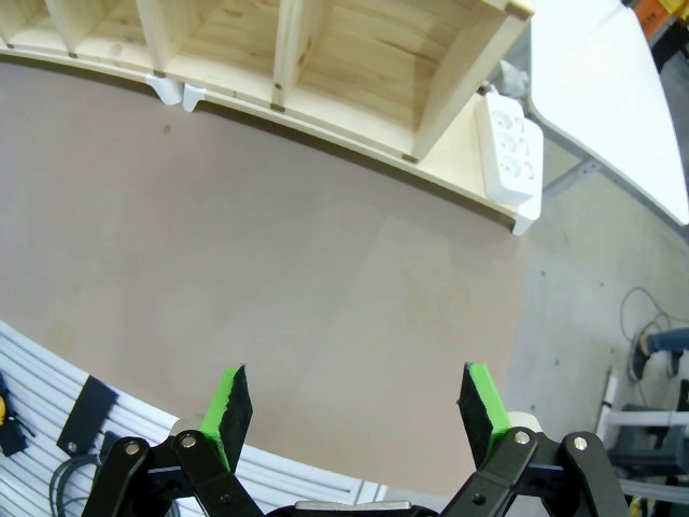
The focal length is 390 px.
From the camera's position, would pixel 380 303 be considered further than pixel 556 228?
No

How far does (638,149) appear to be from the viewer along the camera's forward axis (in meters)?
0.775

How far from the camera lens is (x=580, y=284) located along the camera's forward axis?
5.575 ft

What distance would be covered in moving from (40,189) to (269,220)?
1.200 ft

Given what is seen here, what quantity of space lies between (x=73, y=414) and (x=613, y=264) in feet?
7.635

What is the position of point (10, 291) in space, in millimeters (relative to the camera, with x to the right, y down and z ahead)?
(-473, 34, 406)

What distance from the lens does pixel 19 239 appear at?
42.7 centimetres

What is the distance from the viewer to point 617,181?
1.997 meters

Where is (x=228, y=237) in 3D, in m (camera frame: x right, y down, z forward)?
(-0.152, -0.039, 0.497)

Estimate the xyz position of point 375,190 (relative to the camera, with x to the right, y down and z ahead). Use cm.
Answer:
(4.4, -11.2, 56.0)

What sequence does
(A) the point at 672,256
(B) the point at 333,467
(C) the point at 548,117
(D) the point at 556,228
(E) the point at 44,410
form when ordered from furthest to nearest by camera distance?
1. (A) the point at 672,256
2. (D) the point at 556,228
3. (C) the point at 548,117
4. (E) the point at 44,410
5. (B) the point at 333,467

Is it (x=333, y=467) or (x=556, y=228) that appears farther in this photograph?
(x=556, y=228)

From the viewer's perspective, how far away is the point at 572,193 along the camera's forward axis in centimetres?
184.2

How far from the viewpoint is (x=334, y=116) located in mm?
501

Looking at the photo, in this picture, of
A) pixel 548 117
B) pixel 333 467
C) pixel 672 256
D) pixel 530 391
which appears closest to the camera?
pixel 333 467

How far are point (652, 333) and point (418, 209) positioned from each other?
6.988 feet

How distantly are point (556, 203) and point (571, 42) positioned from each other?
109.7 centimetres

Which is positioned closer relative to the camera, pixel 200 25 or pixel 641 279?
pixel 200 25

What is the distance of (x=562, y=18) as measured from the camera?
2.857 feet

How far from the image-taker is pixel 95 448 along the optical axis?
49.1cm

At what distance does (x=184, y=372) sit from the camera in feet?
1.448

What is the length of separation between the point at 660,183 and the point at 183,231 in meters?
1.082

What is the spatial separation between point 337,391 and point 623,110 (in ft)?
3.329
